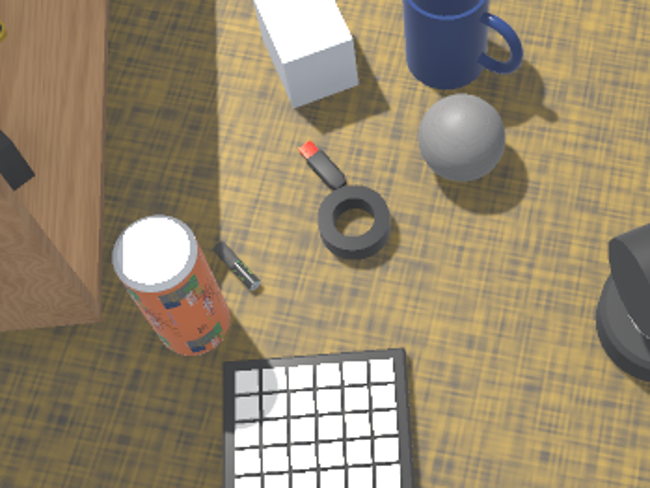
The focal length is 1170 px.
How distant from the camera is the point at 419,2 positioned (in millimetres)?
926

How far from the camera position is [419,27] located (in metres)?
0.872

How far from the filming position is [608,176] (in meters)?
0.896

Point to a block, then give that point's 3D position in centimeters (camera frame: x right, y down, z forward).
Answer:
[306, 38], at (-1.3, -15.6, 89.2)

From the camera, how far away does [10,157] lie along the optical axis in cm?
89.2

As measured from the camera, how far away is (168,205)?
3.020 ft

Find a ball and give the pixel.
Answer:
(462, 138)

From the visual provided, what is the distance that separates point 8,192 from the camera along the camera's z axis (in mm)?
705

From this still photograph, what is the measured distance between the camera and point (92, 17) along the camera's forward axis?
98.4cm

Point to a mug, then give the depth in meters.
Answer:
(455,38), 0.873 meters
